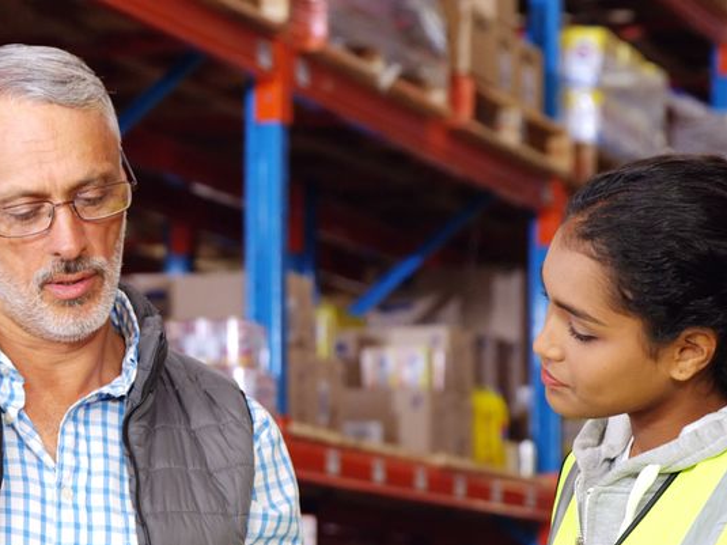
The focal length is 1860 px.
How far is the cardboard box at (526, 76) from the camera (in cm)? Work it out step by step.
Endpoints: (528, 42), (528, 109)
True size ~ 27.9 cm
Apparent size = 109 - 42 = 67 px
Distance from the camera = focal length * true size / apparent size = 1860 * 27.9 / 67 = 774.5 cm
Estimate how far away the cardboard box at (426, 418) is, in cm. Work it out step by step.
Endpoints: (394, 422), (470, 422)
True size ~ 28.9 cm
Apparent size = 470 - 394 = 76 px
Distance from the camera = focal length * true size / apparent size = 1860 * 28.9 / 76 = 707.3 cm
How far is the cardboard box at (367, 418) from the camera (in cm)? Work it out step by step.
Endpoints: (337, 416), (395, 416)
True size ~ 22.5 cm
Apparent size = 395 - 337 = 58 px
Distance from the camera = focal length * true size / apparent size = 1860 * 22.5 / 58 = 721.6 cm
